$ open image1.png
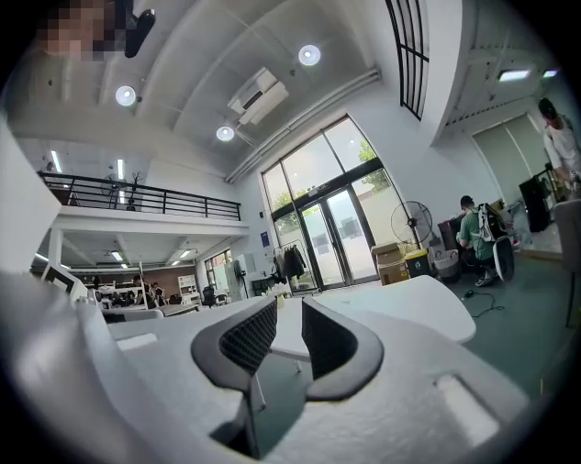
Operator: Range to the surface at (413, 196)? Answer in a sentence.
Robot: It's 7.2 feet away.
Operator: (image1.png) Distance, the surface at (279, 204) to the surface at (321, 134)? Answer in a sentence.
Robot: That's roughly 8.5 feet.
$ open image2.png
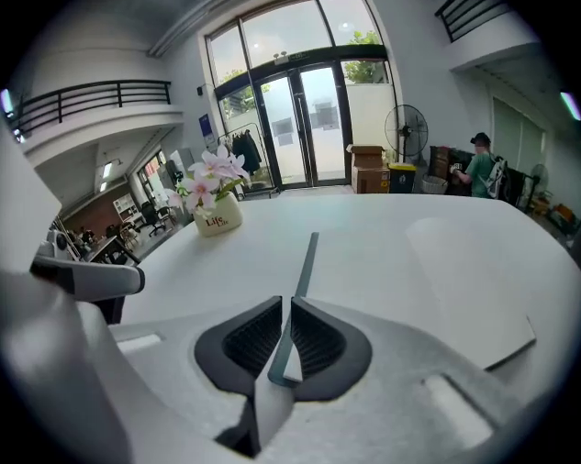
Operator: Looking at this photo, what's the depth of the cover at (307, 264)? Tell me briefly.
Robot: Roughly 0.6 feet from the viewpoint.
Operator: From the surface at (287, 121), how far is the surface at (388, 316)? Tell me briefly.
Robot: Looks like 10.1 feet.
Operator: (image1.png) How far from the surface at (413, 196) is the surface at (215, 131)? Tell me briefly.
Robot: Looks like 19.4 feet.
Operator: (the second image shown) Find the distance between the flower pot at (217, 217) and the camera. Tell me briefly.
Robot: 1.0 feet or so.
